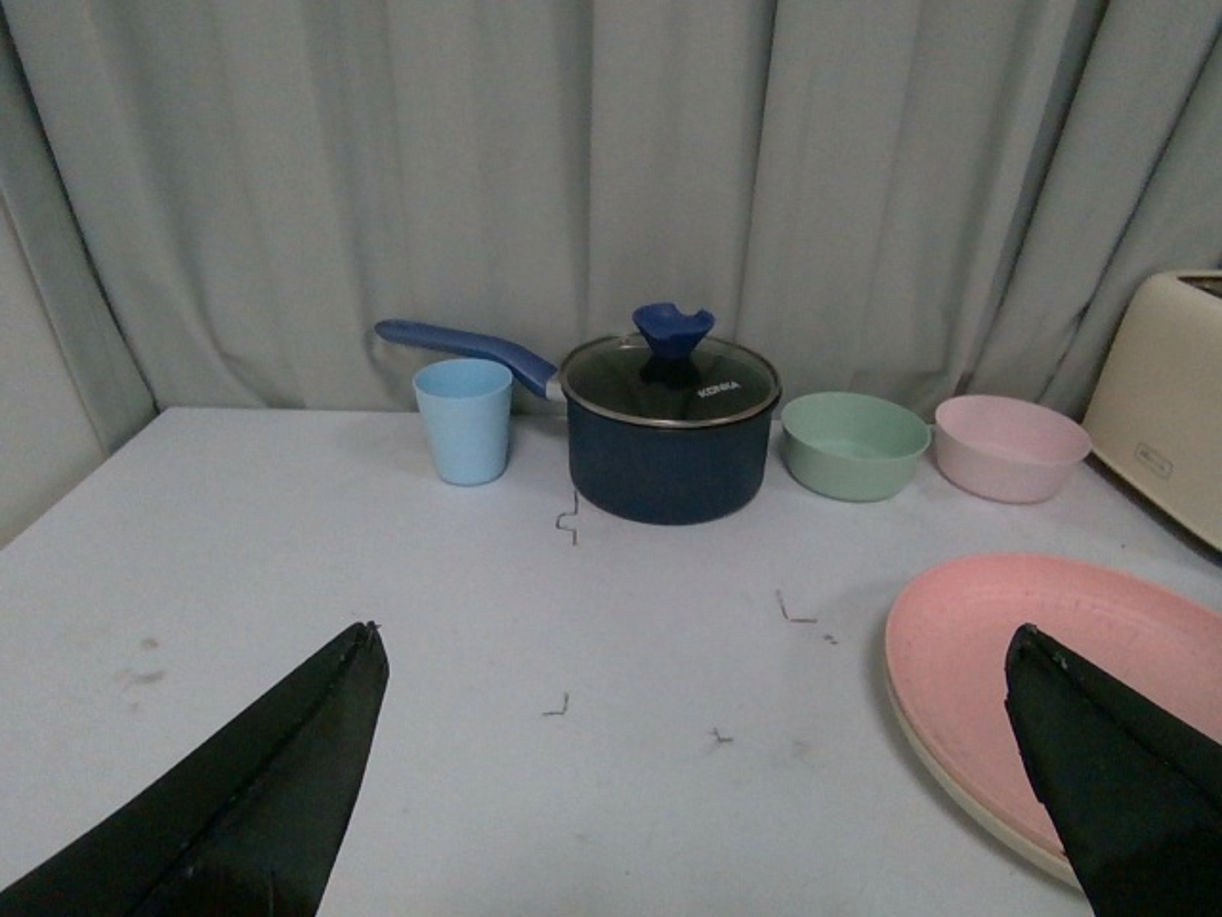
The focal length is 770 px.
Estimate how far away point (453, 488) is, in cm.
61.7
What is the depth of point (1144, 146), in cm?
56.4
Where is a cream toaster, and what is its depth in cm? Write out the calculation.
Pixel: (1152, 421)
Endpoints: (1152, 277), (1152, 501)
Apparent size = 501 - 277 = 224 px
Physical size ≈ 17.9 cm
Depth = focal length * physical size / apparent size = 770 * 17.9 / 224 = 61.5 cm
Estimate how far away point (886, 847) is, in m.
0.351
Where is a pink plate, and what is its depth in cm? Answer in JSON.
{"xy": [957, 616], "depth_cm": 46.7}
